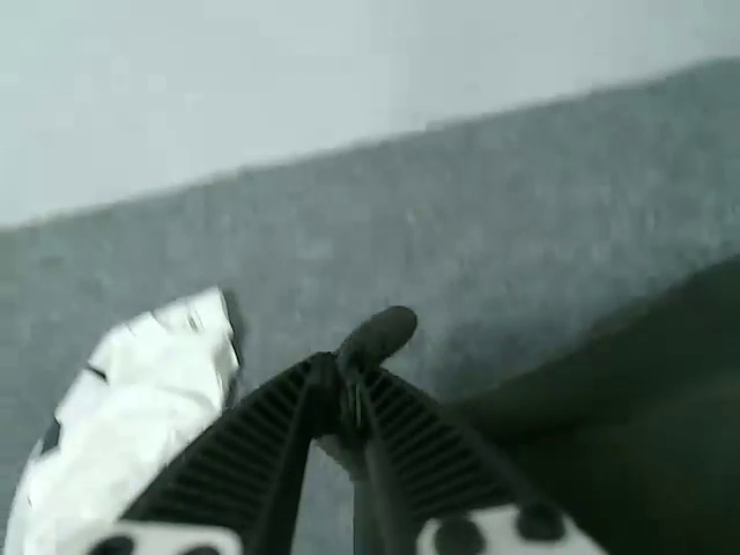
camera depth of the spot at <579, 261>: 362 millimetres
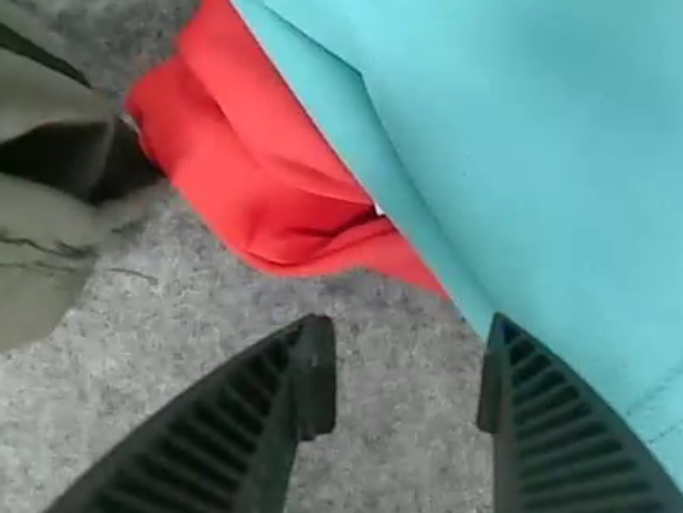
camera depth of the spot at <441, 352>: 224 millimetres
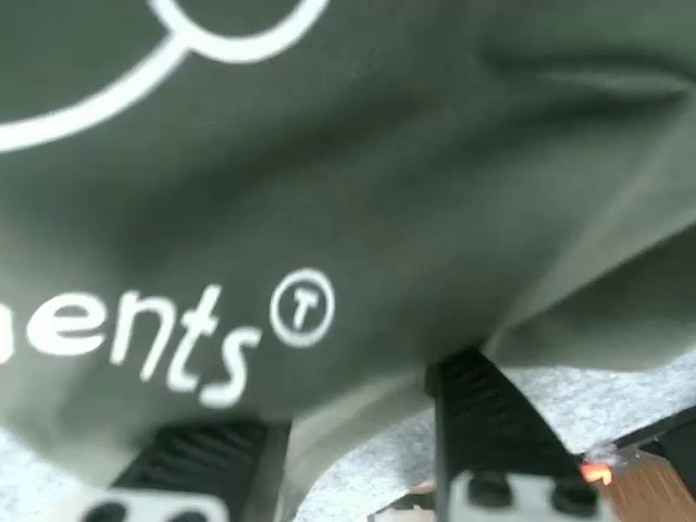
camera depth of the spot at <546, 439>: 88 millimetres
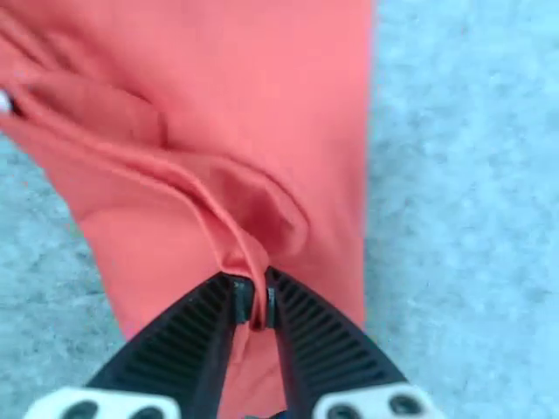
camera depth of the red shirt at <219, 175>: 153 millimetres
